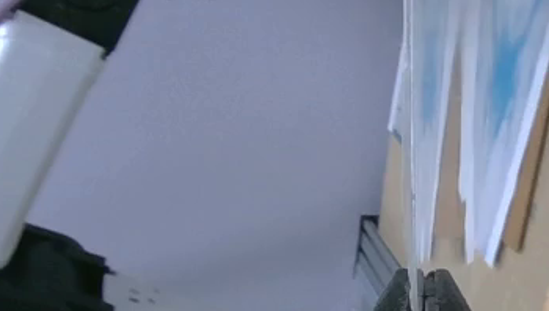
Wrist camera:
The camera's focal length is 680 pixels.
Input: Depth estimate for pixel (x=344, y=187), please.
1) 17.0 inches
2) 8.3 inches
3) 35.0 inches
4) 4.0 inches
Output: 3
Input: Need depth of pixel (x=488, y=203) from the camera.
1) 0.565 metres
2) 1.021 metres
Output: 1
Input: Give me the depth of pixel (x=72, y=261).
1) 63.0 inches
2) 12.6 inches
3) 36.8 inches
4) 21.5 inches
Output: 4
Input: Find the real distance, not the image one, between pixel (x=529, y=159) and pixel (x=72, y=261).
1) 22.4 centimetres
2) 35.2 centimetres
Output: 2
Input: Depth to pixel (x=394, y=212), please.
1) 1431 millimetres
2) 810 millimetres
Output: 2
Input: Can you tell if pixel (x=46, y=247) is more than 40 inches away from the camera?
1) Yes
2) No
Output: 2
